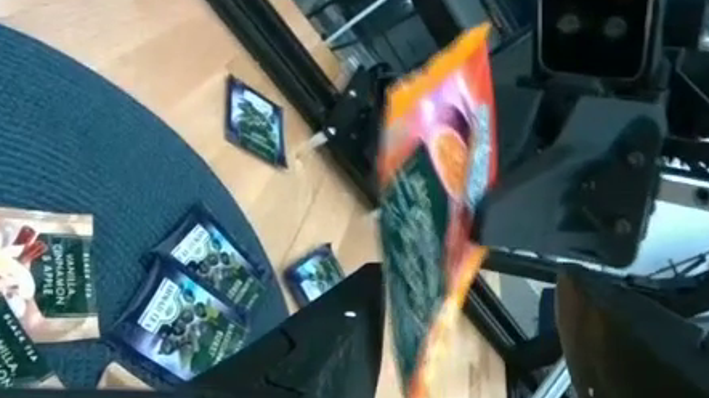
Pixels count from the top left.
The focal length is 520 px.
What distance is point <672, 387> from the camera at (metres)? Close to 0.064 m.
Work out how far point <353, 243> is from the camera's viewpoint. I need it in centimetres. Somewhere near 51.9 cm.
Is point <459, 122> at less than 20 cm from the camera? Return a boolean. True
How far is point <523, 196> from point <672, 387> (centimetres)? Straight line: 8.2 cm.
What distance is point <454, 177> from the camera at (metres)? I'd estimate 0.126 m.
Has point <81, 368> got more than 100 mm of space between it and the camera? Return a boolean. True
